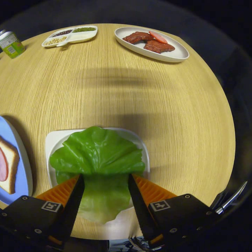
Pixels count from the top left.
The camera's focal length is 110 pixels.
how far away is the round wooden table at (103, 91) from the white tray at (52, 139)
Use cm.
11.9 cm

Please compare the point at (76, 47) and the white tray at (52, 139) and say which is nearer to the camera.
the white tray at (52, 139)

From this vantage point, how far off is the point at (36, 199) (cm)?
5.1 cm

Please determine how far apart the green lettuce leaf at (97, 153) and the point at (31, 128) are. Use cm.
12.8 cm

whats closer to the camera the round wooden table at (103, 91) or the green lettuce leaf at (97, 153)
the green lettuce leaf

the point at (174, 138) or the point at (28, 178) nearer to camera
the point at (28, 178)

